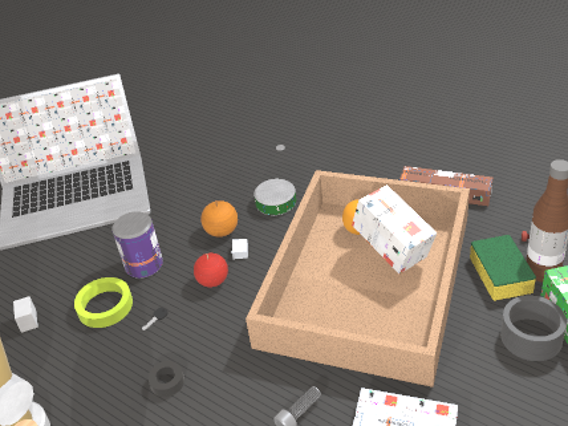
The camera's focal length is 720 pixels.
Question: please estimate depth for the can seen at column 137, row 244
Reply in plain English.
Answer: 1.31 m.

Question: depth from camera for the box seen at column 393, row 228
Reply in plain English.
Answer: About 1.24 m.

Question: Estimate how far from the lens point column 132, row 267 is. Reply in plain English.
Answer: 1.34 m or so.

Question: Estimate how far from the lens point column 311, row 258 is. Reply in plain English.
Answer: 1.36 m.

